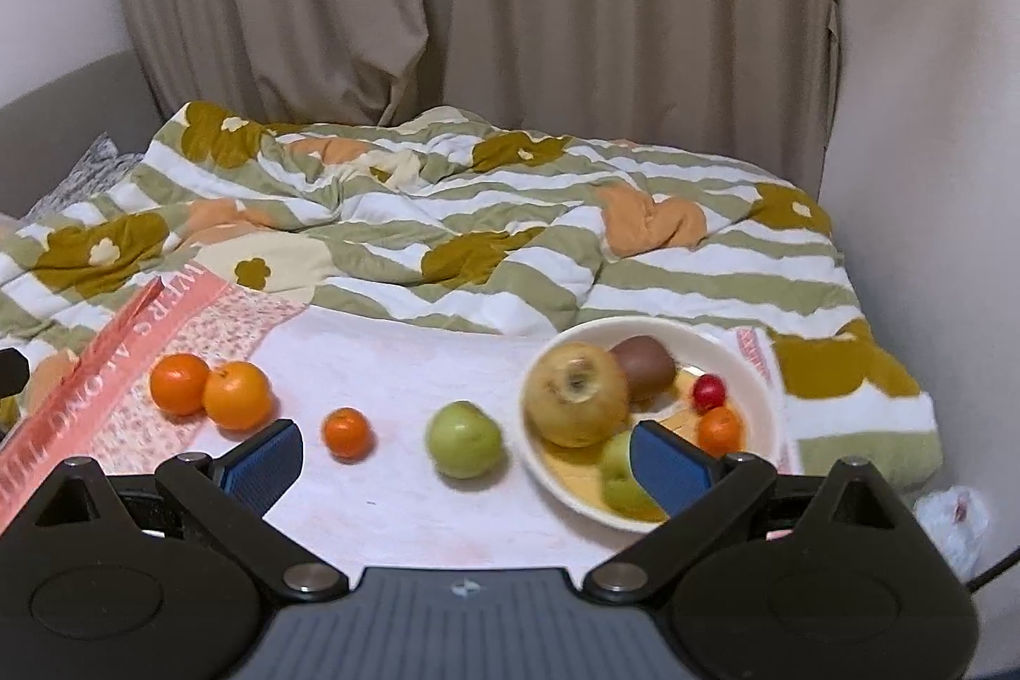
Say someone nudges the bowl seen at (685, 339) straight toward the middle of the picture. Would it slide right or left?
left

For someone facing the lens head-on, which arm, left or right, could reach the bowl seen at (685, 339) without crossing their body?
left

